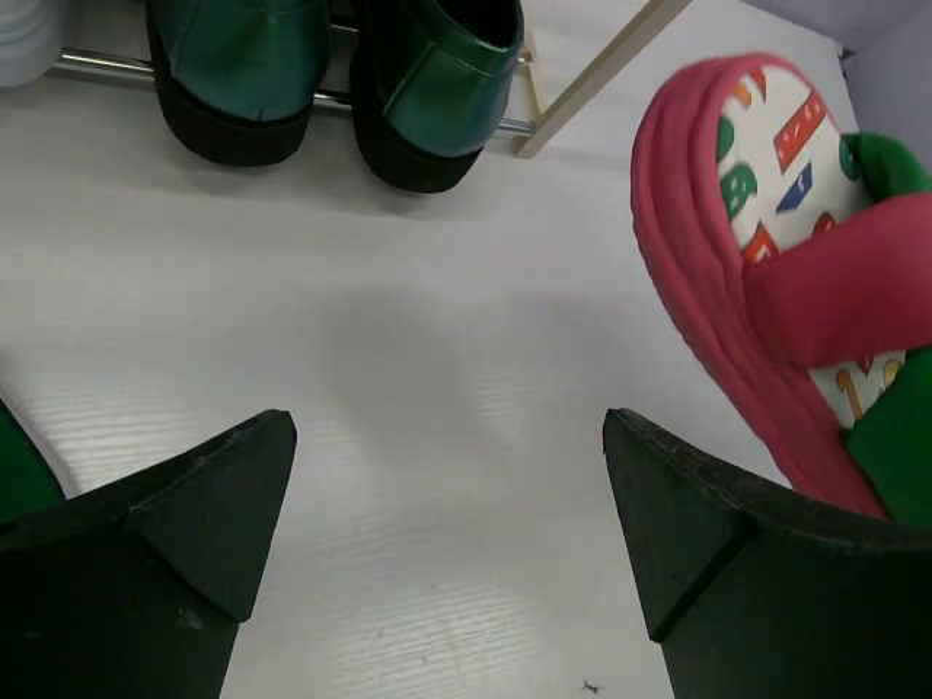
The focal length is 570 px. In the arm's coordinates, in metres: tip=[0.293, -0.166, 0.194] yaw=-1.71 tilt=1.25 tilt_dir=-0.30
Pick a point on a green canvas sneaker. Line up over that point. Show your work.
Green canvas sneaker: at (434, 61)
Going straight down, the gripper lands at: (307, 484)
Error right in the image ≈ 0.020 m
Error up in the image ≈ 0.188 m
Image right, in the arm's axes = (cos(yaw), sin(yaw)) = (cos(-1.71), sin(-1.71)) = (-0.139, -0.990)
Image up, in the arm's axes = (-sin(yaw), cos(yaw)) = (0.990, -0.139)
Move = error right × image right + error up × image up = 0.020 × (-0.139, -0.990) + 0.188 × (0.990, -0.139) = (0.183, -0.046) m
Target = tip + move = (0.293, -0.166) + (0.183, -0.046) = (0.476, -0.212) m
Distance to move = √(0.183² + (-0.046)²) = 0.189 m
Lined up before moving (within 0.02 m)? 0.189 ≥ 0.02, so no
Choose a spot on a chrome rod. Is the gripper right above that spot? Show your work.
Chrome rod: at (79, 61)
Going straight down, the gripper lands at: (307, 484)
Error right in the image ≈ -0.137 m
Error up in the image ≈ 0.203 m
Image right, in the arm's axes = (cos(yaw), sin(yaw)) = (cos(-1.71), sin(-1.71)) = (-0.139, -0.990)
Image up, in the arm's axes = (-sin(yaw), cos(yaw)) = (0.990, -0.139)
Move = error right × image right + error up × image up = -0.137 × (-0.139, -0.990) + 0.203 × (0.990, -0.139) = (0.220, 0.107) m
Target = tip + move = (0.293, -0.166) + (0.220, 0.107) = (0.513, -0.059) m
Distance to move = √(0.220² + 0.107²) = 0.245 m
Lined up (within 0.02 m)? 0.245 ≥ 0.02, so no
